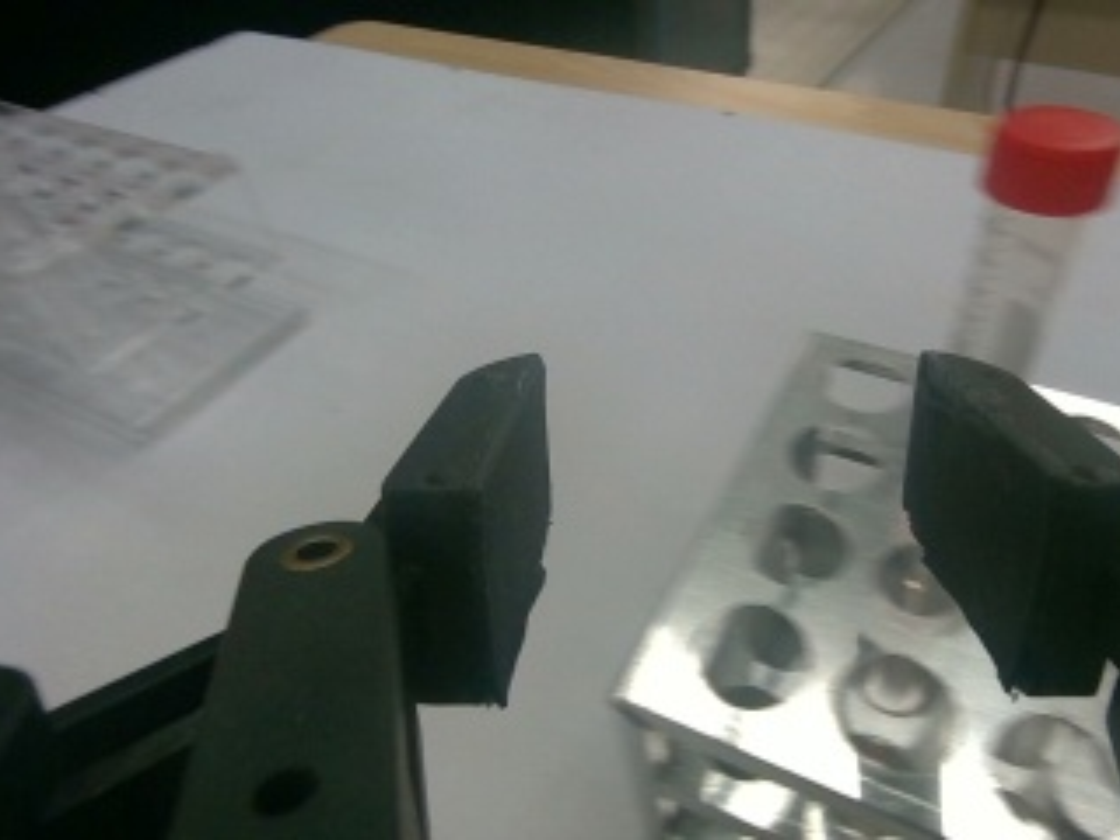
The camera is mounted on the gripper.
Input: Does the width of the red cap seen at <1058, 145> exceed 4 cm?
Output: no
